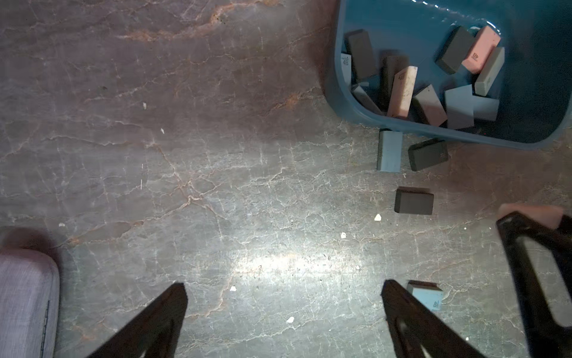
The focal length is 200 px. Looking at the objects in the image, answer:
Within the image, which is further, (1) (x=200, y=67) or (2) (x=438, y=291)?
(2) (x=438, y=291)

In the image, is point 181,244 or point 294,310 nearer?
point 181,244

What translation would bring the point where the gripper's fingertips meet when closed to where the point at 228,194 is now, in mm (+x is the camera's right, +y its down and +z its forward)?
(-63, -33, 131)

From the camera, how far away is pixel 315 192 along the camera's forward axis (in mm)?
238

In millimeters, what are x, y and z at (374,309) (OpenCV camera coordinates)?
(117, 159, 258)

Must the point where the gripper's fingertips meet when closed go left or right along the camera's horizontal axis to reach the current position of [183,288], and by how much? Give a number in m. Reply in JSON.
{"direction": "left", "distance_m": 0.048}

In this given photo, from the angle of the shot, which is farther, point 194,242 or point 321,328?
point 321,328

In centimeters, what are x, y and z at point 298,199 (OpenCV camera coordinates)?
(1.8, 2.3, 23.6)

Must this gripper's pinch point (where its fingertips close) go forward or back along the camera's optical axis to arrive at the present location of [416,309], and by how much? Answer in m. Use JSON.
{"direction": "back", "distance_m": 0.021}

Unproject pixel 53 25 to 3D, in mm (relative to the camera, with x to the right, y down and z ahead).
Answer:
(-224, -138, 194)

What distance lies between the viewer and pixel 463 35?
233mm

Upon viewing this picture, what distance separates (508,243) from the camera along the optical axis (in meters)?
0.137

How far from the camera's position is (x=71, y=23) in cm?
19.6

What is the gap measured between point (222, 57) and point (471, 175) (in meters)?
0.336

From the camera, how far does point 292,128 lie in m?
0.229

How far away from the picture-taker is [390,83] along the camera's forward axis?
0.215 meters

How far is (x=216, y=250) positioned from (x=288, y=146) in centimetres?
13.8

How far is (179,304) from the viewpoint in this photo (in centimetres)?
9.0

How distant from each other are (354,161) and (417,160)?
0.251 ft

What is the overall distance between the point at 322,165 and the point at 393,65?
0.407 feet

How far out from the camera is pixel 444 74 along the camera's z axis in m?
0.243

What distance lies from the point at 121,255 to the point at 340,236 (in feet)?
0.808

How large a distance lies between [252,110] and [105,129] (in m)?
0.151

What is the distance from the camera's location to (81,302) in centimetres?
21.5

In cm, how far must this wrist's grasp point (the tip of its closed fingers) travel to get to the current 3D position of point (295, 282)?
16.3
